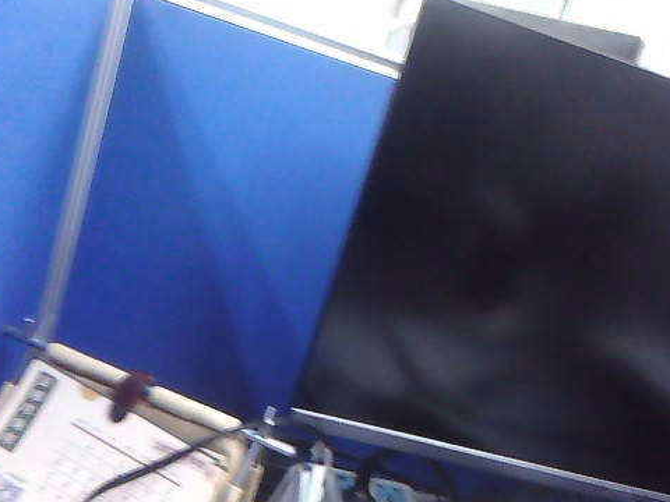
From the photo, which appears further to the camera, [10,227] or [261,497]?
[261,497]

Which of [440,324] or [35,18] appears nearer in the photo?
[35,18]

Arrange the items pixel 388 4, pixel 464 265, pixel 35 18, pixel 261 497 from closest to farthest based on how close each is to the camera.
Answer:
pixel 35 18
pixel 464 265
pixel 261 497
pixel 388 4

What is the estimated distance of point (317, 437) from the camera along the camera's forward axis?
57.1 cm

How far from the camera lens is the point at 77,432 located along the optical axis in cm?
49.1

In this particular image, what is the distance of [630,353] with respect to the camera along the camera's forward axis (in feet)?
1.766

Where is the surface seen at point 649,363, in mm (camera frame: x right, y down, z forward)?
(273, 98, 542)

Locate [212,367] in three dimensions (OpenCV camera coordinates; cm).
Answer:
(-12.5, 12.0, 66.7)

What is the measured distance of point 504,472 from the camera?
569mm

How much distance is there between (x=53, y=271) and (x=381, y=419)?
33.7 centimetres

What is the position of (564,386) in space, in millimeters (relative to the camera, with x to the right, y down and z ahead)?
(200, 118, 547)

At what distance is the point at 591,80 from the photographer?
46.5 cm

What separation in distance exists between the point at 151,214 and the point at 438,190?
28.8 centimetres

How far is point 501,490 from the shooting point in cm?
68.0

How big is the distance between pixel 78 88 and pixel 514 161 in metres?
0.369

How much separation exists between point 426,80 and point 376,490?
429mm

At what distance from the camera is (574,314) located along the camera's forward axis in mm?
526

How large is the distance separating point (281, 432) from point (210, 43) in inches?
14.01

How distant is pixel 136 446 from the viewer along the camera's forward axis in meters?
0.487

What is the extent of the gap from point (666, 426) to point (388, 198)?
1.086ft

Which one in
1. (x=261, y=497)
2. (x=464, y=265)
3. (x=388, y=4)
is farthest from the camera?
(x=388, y=4)

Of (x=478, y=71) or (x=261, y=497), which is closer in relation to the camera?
(x=478, y=71)

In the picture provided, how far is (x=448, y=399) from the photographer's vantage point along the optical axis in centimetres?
54.7
